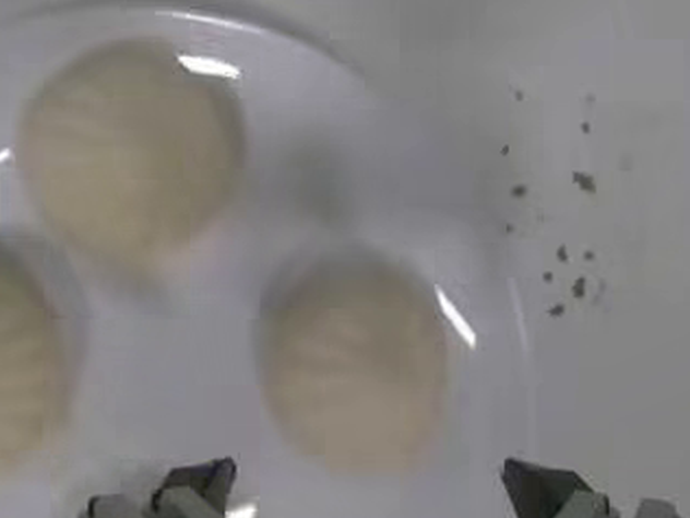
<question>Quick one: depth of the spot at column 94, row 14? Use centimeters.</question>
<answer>27.9 centimeters</answer>
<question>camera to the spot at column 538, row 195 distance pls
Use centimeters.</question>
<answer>37.3 centimeters</answer>
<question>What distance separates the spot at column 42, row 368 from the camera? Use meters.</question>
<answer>0.280 meters</answer>
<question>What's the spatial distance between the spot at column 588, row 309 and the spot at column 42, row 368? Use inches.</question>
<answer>10.5 inches</answer>
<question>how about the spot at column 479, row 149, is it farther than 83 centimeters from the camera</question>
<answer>no</answer>
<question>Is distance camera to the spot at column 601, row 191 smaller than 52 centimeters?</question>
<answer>yes</answer>
